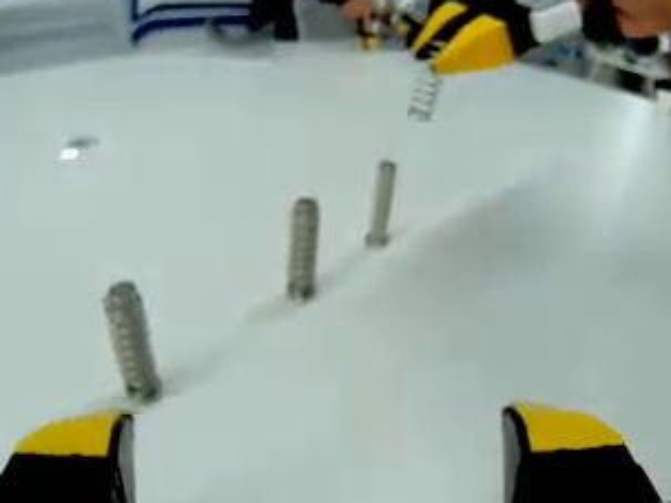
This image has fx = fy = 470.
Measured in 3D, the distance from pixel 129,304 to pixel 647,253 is 0.392 metres.
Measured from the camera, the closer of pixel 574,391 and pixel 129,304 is pixel 129,304.
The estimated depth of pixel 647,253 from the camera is 0.345 metres.
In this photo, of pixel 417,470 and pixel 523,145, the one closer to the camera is pixel 417,470.
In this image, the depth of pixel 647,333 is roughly 0.254 metres.
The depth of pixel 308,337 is 0.239 metres.
